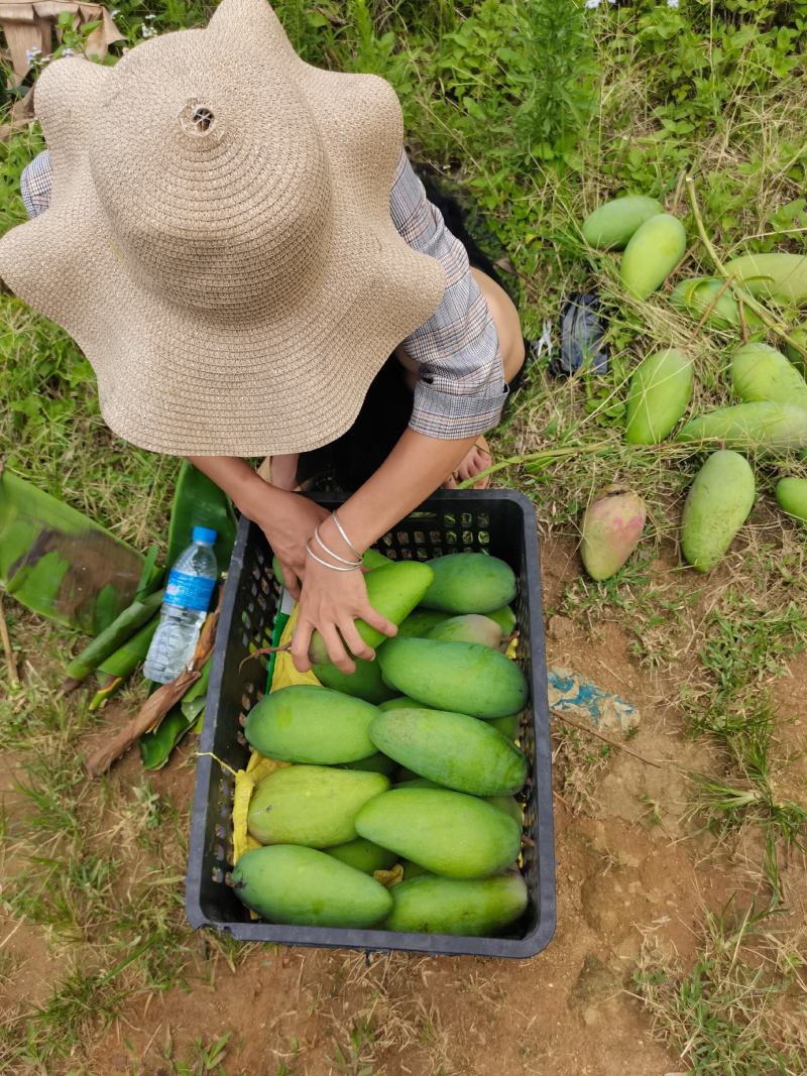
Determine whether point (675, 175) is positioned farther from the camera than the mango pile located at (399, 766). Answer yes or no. yes
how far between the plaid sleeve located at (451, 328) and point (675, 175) I'd say 82.7 cm.
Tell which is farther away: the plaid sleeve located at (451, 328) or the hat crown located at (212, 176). I'd go with the plaid sleeve.
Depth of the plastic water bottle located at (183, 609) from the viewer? Approximately 138.2 cm.
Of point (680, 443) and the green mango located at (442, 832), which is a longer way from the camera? Point (680, 443) is farther.
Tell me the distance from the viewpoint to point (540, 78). 149.7 cm or so.
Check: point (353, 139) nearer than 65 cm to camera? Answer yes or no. no
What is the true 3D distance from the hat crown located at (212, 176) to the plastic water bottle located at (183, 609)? Roughly 76.8 cm.
